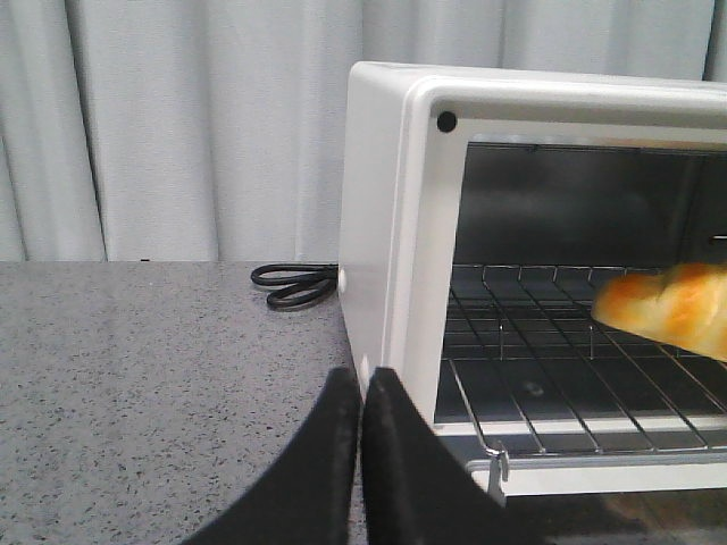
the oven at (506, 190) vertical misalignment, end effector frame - down 4.7 cm
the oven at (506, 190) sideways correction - right 12.6 cm
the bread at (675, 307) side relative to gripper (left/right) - right
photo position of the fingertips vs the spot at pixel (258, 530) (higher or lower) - higher
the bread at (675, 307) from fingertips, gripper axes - right 16.2 cm; down 5.7 cm; forward 16.1 cm
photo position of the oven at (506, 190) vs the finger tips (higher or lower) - higher
